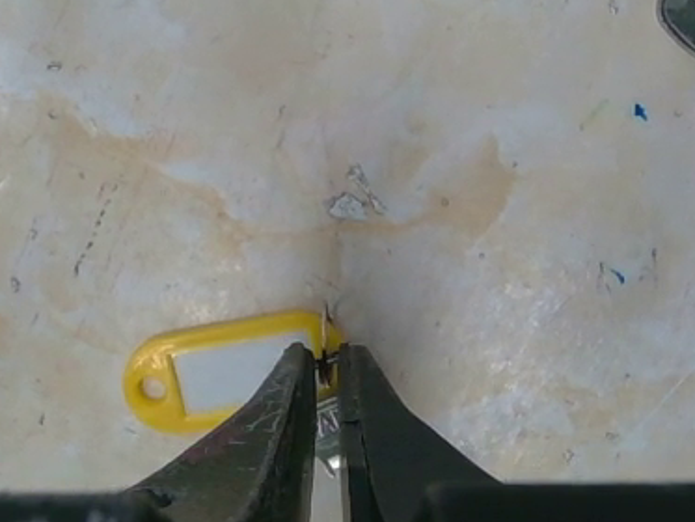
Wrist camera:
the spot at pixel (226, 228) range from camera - 6.1 inches
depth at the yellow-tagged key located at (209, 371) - 6.2 inches
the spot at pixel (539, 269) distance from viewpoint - 6.1 inches
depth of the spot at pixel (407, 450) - 3.5 inches
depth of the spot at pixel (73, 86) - 6.0 inches
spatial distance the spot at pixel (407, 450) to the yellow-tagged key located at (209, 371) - 3.1 inches
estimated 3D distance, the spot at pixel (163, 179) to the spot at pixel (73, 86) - 1.1 inches
